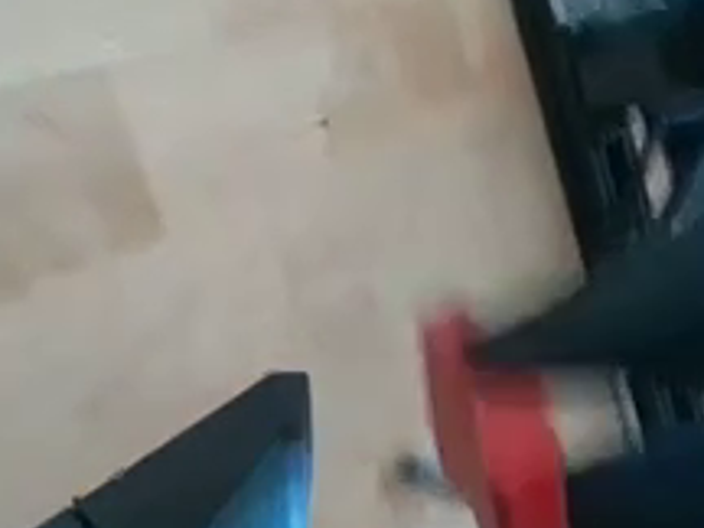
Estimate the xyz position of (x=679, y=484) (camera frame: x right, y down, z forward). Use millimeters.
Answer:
(37, 25, 118)

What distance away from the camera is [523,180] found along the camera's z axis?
0.497 meters

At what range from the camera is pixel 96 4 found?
292 mm

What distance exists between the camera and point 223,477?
81mm

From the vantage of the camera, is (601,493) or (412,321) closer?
(601,493)

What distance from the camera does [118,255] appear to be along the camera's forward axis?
285 mm

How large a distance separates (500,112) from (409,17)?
79mm

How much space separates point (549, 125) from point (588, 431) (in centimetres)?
15.4

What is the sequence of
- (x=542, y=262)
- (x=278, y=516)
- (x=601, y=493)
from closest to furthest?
(x=278, y=516) → (x=601, y=493) → (x=542, y=262)

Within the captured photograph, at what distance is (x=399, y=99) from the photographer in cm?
41.5

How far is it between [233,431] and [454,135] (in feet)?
1.207

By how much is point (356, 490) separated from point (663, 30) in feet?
0.961

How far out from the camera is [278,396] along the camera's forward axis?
0.101m

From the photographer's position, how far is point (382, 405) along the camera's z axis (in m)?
0.373

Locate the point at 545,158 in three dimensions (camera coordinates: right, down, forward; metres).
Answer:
(0.098, -0.053, 0.522)

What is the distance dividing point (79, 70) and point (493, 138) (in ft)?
0.778

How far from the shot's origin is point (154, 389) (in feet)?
0.945

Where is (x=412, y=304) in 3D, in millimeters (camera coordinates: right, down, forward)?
(24, 15, 400)

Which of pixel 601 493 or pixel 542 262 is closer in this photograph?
pixel 601 493

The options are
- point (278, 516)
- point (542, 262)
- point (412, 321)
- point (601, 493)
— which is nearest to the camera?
point (278, 516)

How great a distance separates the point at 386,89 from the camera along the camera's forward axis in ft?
1.342

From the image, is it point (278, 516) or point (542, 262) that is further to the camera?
point (542, 262)

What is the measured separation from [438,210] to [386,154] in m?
0.040
